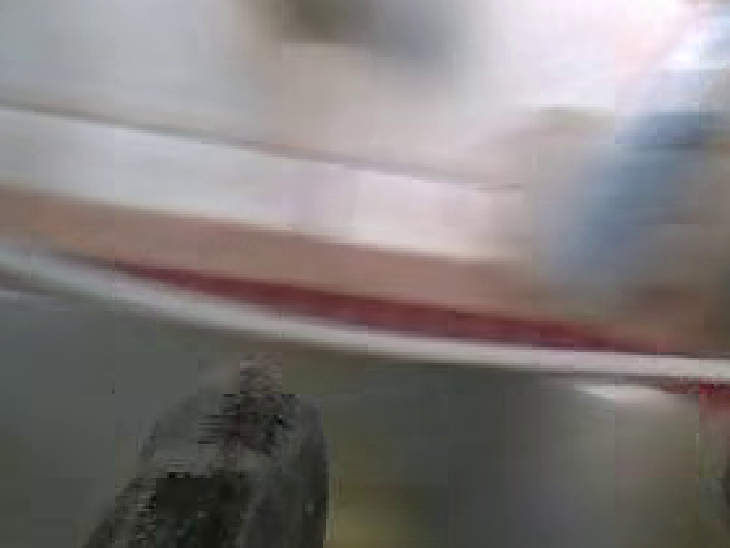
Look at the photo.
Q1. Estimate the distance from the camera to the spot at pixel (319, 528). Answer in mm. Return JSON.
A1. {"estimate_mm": 95}

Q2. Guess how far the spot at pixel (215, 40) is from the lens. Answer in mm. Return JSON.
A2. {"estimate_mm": 458}

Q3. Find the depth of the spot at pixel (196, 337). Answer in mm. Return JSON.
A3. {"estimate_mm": 410}

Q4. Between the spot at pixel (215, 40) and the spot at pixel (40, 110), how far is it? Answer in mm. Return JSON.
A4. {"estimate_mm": 81}

